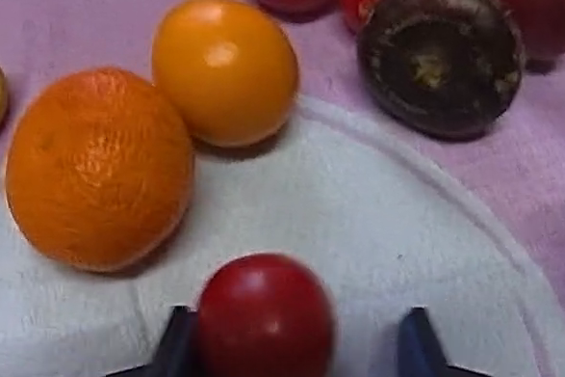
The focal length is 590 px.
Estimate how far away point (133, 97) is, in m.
0.12
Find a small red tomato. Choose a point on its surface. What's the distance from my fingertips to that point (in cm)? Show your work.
Where the fingertips would meet: at (296, 334), depth: about 13.1 cm
Small red tomato: at (265, 328), depth: about 10.6 cm
Ahead = object depth - fingertip depth = 10.6 - 13.1 = -2.5 cm
Right of the fingertips: about -0.6 cm
Down from the fingertips: about -0.8 cm
Distance = sqrt(ahead^2 + right^2 + down^2) = sqrt((-2.5)^2 + (-0.6)^2 + (-0.8)^2) = 2.7 cm
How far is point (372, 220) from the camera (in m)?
0.14
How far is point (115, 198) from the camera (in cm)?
11.2
